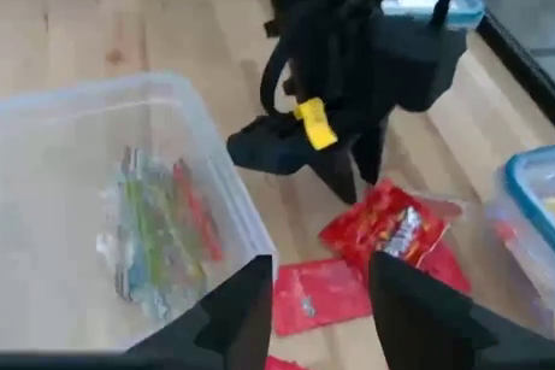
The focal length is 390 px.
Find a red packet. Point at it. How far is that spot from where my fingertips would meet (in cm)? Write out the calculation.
Where the fingertips would meet: pixel (326, 275), depth ≈ 10.9 cm
Red packet: pixel (319, 291), depth ≈ 26.9 cm
Forward = object depth - fingertip depth = 26.9 - 10.9 = 16.0 cm
Right of the fingertips ≈ 1.1 cm
Down from the fingertips ≈ 3.8 cm
Straight-line distance = √(forward² + right² + down²) = √(16.0² + 1.1² + 3.8²) = 16.5 cm
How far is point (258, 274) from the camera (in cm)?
8.9
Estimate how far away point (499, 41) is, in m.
0.47
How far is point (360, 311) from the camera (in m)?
0.26
